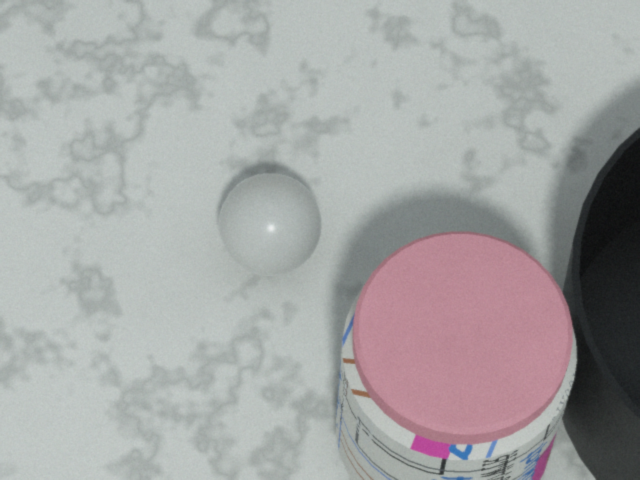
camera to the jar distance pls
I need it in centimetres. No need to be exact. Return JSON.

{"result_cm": 94}

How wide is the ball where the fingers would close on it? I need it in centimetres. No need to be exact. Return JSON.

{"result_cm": 4}

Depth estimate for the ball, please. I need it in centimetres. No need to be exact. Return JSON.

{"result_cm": 104}

